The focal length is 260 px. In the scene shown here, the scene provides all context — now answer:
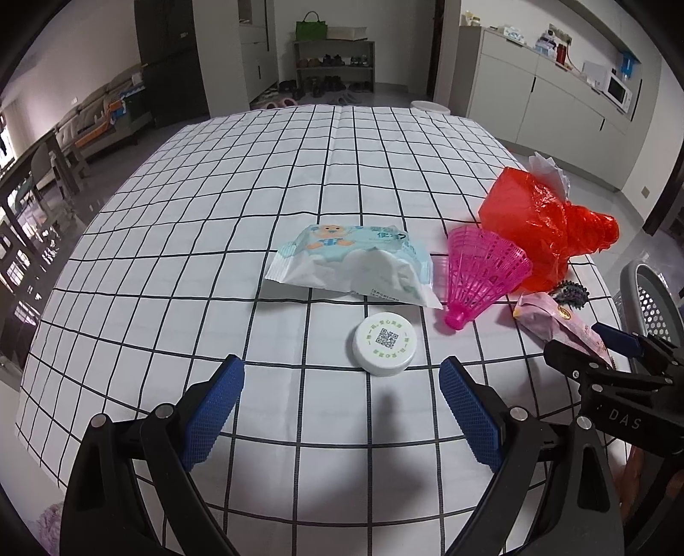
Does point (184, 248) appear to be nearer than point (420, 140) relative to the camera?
Yes

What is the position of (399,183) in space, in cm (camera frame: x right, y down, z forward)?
(6.3, -11.2, 26.7)

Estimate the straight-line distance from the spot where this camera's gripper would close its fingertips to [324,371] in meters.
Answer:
0.03

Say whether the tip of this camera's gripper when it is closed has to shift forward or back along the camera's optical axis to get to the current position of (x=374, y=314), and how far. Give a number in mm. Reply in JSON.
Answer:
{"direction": "forward", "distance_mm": 31}

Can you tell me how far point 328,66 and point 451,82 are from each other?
132.7cm

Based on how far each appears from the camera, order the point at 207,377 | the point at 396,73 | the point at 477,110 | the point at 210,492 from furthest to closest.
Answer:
1. the point at 396,73
2. the point at 477,110
3. the point at 207,377
4. the point at 210,492

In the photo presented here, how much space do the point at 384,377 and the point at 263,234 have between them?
15.3cm

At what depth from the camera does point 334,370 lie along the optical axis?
0.15 m

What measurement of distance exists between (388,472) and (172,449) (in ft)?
0.36

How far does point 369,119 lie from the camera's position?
39.8 centimetres

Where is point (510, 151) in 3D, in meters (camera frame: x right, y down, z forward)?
(1.188, -0.953, 1.395)

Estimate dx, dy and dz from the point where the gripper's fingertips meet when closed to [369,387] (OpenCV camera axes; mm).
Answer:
(16, 24, 14)

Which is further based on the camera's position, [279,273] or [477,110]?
[477,110]

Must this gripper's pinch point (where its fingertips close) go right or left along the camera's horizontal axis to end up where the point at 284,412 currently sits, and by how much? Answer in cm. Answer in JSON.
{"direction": "left", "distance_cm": 3.2}

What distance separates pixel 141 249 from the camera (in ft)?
0.70

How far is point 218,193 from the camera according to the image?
0.26 m

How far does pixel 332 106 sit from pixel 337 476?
0.57 meters

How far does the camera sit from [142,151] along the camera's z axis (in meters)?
1.62

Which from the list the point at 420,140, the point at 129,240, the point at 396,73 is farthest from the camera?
the point at 396,73

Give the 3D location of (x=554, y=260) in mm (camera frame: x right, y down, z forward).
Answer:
(161, -20, 151)

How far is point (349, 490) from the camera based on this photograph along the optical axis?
0.353 ft

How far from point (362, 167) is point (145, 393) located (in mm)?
308

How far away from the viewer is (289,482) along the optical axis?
0.358 feet

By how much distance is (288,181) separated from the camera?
0.882 feet

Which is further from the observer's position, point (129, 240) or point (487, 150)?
point (487, 150)

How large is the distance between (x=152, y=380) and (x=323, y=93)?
2769mm

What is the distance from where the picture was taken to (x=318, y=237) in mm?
165
